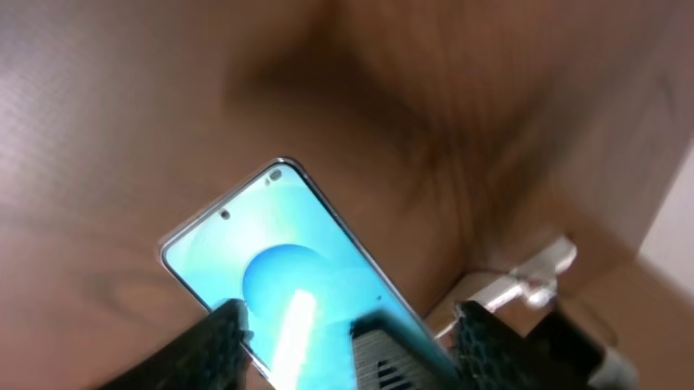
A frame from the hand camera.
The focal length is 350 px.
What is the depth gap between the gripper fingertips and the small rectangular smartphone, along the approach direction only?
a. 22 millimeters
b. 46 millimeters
b.
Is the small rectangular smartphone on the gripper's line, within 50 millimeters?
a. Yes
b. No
a.
